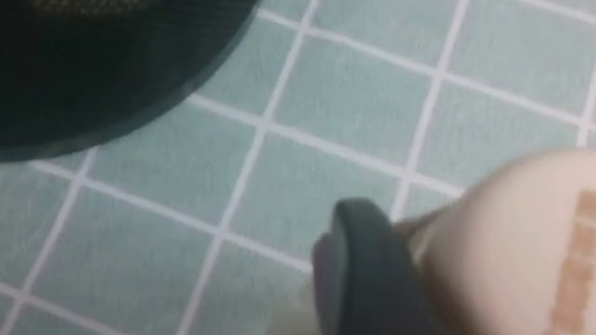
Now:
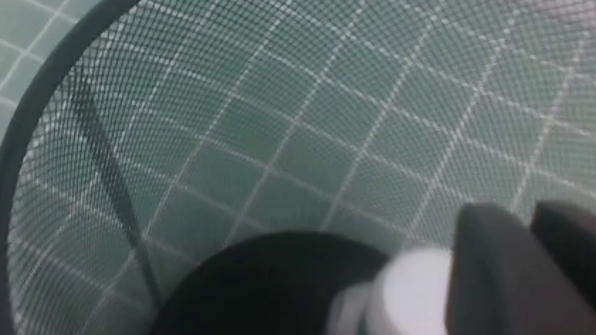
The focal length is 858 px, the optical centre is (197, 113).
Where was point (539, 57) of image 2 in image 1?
out of view
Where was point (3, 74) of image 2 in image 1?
out of view
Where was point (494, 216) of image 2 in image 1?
on the gripper
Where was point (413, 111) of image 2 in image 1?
out of view
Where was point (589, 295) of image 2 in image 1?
on the gripper
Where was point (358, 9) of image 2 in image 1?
out of view
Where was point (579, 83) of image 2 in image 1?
out of view
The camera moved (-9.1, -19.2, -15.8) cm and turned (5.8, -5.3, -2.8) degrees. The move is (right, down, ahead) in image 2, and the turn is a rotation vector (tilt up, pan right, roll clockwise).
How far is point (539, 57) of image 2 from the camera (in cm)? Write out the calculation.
Match in image 1: out of view, so can't triangulate
Depth by eye ≈ 60.8 cm
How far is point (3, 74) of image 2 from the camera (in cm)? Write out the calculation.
Match in image 1: out of view, so can't triangulate
Depth by eye ≈ 63.2 cm
